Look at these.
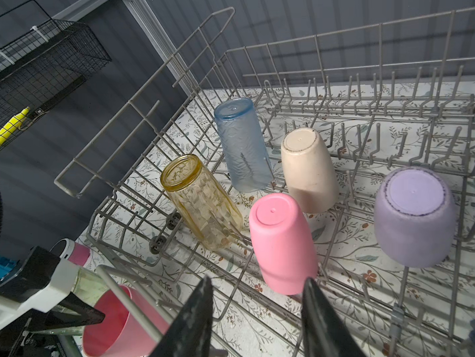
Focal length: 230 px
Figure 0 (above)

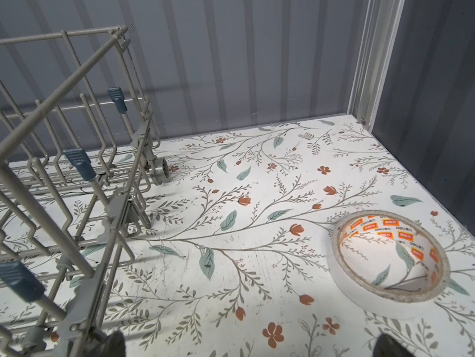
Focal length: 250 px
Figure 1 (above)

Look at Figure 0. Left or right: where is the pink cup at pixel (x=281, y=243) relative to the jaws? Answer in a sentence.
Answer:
It's right for the pink cup at pixel (x=281, y=243).
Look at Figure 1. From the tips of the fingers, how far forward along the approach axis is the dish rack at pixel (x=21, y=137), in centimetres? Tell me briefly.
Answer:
About 4.2 centimetres.
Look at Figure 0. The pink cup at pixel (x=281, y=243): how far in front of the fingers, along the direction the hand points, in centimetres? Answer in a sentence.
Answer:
That'd be 11.7 centimetres.
